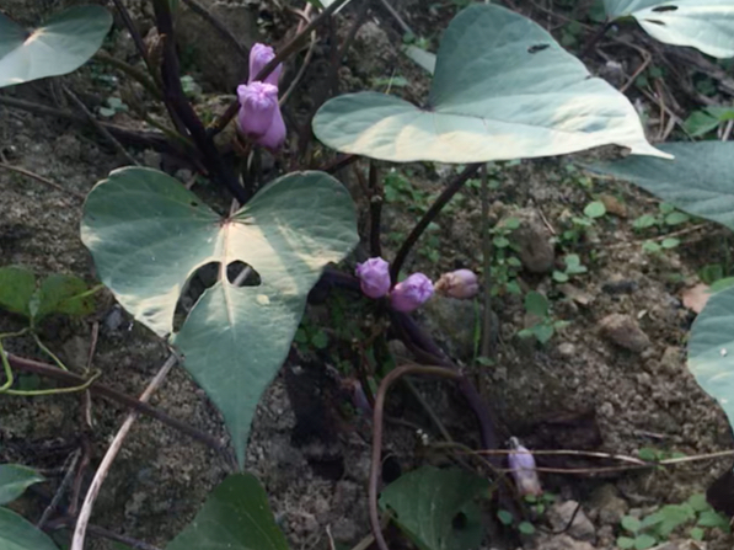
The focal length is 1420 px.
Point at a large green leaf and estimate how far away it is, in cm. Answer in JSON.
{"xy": [194, 238], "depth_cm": 51.2}
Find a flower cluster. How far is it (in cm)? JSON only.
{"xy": [412, 286], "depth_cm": 60.0}
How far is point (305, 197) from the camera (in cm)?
51.6
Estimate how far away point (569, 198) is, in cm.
74.0
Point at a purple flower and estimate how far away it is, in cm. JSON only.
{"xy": [261, 113], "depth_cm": 56.4}
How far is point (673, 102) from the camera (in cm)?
80.7
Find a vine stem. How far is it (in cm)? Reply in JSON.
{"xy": [430, 218], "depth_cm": 60.4}
